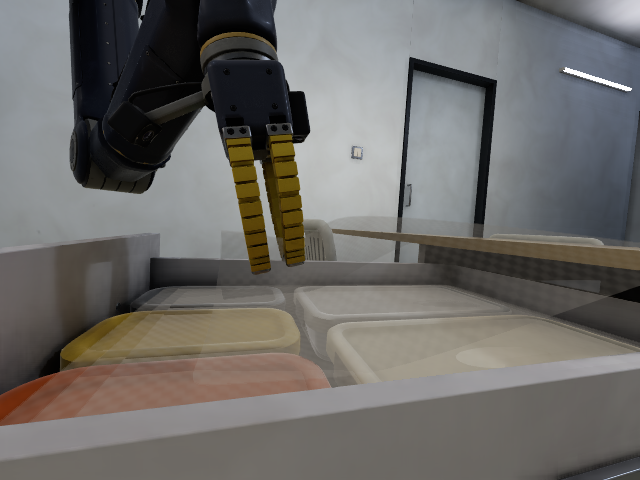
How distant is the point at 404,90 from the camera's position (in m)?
1.913

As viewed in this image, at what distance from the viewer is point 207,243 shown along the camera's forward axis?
5.311ft

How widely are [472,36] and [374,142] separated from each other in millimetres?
1212

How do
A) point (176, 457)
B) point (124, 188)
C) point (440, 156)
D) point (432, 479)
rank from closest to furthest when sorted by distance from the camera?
1. point (176, 457)
2. point (432, 479)
3. point (124, 188)
4. point (440, 156)

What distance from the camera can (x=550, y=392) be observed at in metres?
0.104

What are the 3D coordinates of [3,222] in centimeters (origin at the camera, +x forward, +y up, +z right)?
(134.9, 9.1, -164.1)

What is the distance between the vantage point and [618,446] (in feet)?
0.389

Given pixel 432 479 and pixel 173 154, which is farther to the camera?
pixel 173 154

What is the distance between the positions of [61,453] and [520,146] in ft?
9.665

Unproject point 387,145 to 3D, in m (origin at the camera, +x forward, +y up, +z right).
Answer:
(1.905, 0.692, 0.494)

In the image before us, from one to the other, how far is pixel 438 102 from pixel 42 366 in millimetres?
2504

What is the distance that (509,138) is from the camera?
220.3 cm

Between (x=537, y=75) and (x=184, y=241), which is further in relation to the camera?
(x=537, y=75)

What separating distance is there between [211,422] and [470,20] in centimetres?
289.2

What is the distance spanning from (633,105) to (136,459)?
4.293 m

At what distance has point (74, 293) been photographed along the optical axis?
0.200 metres

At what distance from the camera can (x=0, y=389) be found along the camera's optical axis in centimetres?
14.2

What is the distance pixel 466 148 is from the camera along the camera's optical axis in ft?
7.126

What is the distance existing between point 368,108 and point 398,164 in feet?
1.481

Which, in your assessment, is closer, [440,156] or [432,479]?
[432,479]

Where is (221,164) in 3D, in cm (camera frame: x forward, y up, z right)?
(161.2, 46.8, -61.0)

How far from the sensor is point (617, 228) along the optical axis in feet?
8.694

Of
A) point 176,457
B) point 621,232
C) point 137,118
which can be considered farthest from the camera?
point 621,232
